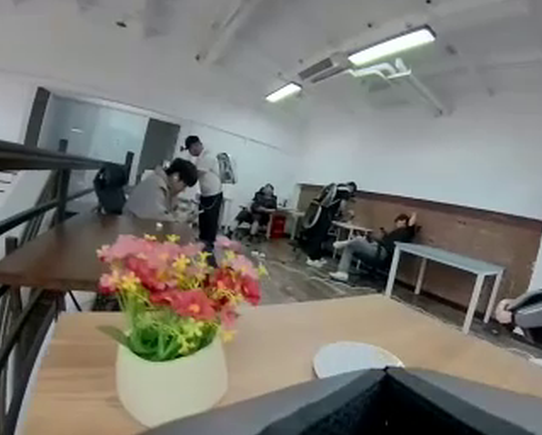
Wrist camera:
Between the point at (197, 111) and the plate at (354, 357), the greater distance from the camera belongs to the point at (197, 111).
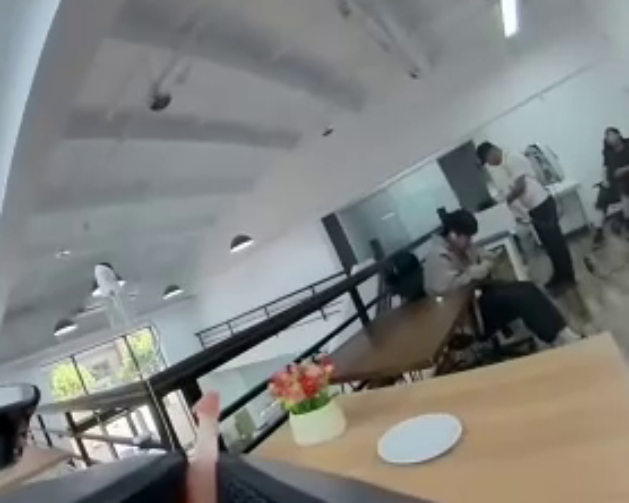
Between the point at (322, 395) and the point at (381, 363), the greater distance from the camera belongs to the point at (381, 363).
